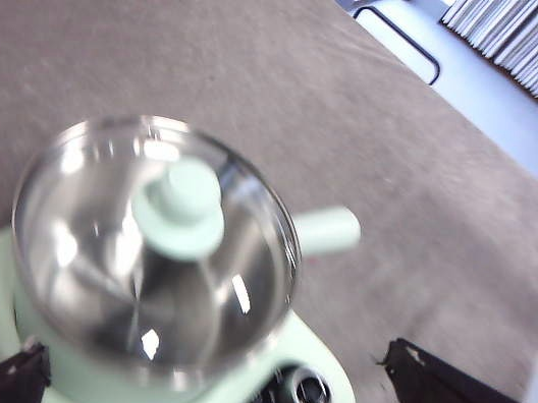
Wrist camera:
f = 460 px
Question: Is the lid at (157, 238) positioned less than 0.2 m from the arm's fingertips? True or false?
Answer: true

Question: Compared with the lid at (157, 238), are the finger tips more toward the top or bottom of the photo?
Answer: bottom

